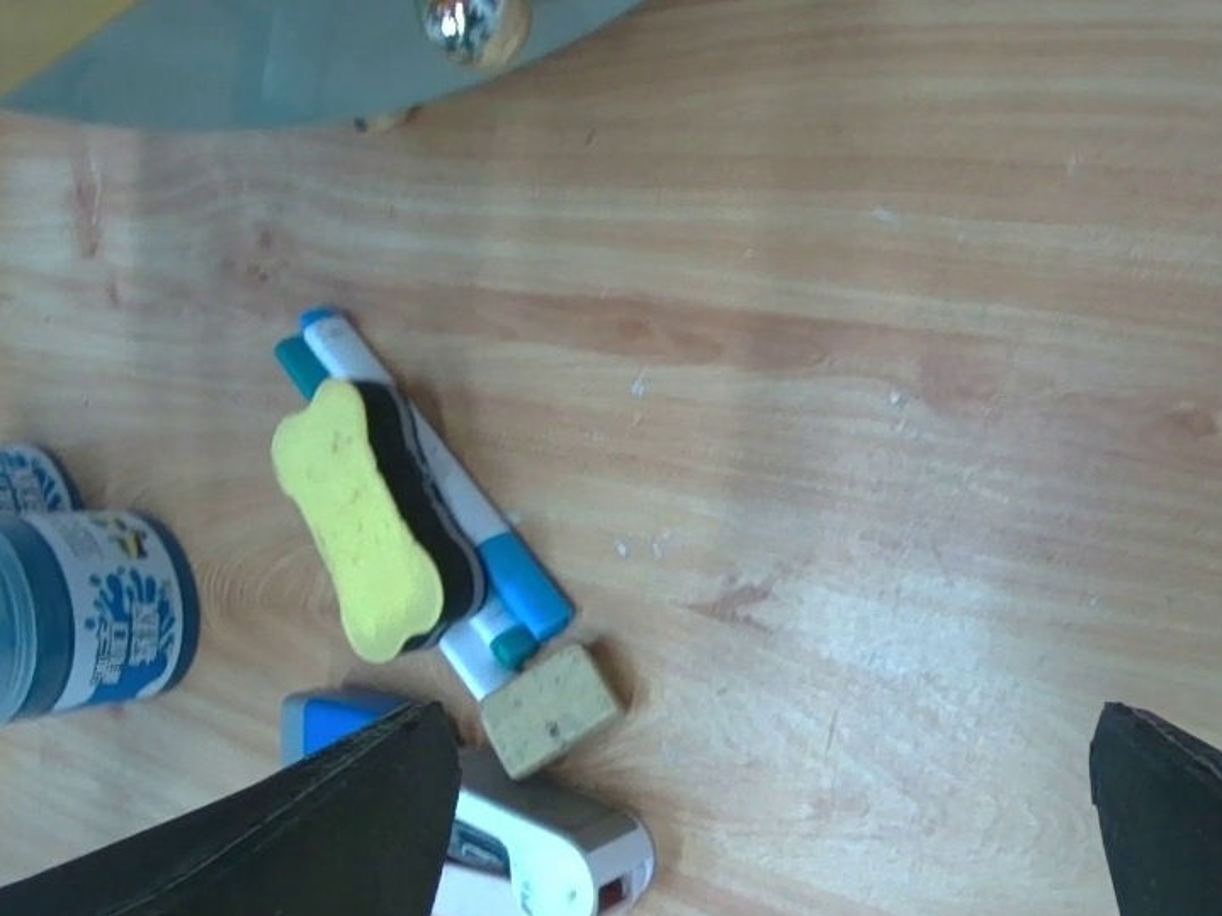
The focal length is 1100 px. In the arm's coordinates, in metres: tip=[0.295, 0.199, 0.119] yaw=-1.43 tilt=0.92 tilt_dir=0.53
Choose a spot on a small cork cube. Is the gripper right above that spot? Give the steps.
Small cork cube: at (551, 707)
Going straight down, the gripper lands at: (989, 662)
Offset right in the picture ≈ -0.107 m
Offset up in the picture ≈ -0.014 m
Picture right, in the arm's axes = (cos(yaw), sin(yaw)) = (cos(-1.43), sin(-1.43)) = (0.140, -0.990)
Picture up, in the arm's axes = (-sin(yaw), cos(yaw)) = (0.990, 0.140)
Move = offset right × picture right + offset up × picture up = -0.107 × (0.140, -0.990) + (-0.014) × (0.990, 0.140) = (-0.029, 0.104) m
Goal = tip + move = (0.295, 0.199) + (-0.029, 0.104) = (0.266, 0.303) m
Distance to move = √((-0.029)² + 0.104²) = 0.108 m
Lined up (within 0.02 m)? 0.108 ≥ 0.02, so no
